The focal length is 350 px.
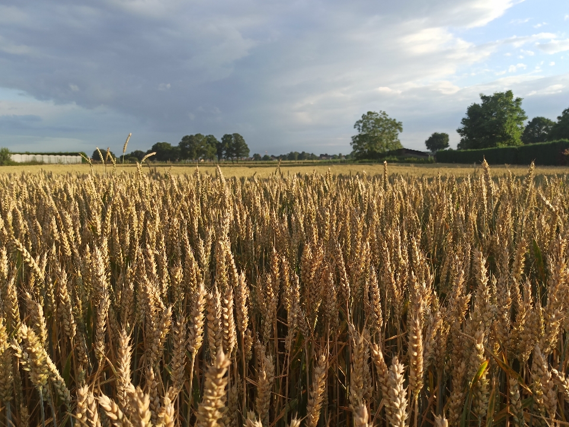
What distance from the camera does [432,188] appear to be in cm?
399

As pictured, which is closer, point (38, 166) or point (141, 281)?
point (141, 281)

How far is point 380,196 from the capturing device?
127 inches

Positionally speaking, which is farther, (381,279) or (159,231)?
(159,231)

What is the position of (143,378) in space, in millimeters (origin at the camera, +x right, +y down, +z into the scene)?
(-596, 696, 1454)

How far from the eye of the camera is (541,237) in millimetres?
2129

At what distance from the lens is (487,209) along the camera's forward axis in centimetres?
298

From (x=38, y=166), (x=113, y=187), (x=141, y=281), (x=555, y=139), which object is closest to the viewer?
(x=141, y=281)

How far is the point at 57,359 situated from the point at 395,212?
7.47 ft

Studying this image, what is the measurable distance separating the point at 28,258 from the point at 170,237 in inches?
34.4

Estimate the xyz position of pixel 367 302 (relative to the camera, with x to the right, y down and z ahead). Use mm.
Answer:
(291, 309, 1204)

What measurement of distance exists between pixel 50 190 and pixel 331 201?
3583 mm

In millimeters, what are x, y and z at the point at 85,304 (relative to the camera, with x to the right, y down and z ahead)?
(-808, 368, 1397)

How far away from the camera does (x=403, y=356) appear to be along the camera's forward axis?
120 centimetres

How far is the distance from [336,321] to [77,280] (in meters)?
1.11

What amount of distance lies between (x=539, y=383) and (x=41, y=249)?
2.47m

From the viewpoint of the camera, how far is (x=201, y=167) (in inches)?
693

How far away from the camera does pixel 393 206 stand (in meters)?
2.75

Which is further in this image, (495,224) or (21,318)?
(495,224)

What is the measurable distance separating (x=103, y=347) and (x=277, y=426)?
26.2 inches

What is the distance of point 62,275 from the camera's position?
3.82 feet

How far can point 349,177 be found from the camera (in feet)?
18.1

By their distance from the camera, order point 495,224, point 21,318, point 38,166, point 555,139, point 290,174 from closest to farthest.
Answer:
point 21,318 < point 495,224 < point 290,174 < point 38,166 < point 555,139
